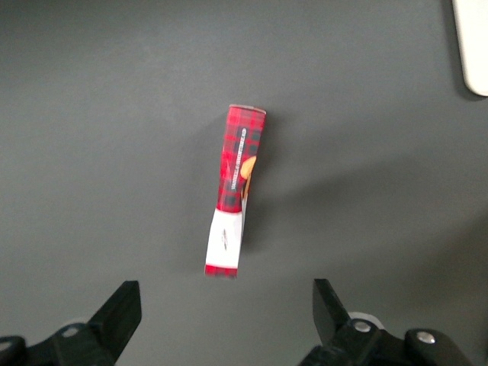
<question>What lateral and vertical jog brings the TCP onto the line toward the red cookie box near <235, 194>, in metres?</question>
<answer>right by 0.001 m / up by 0.016 m</answer>
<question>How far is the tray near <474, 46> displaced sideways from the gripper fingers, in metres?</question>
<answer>right by 0.312 m</answer>
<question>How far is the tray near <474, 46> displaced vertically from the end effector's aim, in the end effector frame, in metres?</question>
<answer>up by 0.197 m</answer>
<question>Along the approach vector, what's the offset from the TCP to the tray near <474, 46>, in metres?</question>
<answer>~0.256 m</answer>
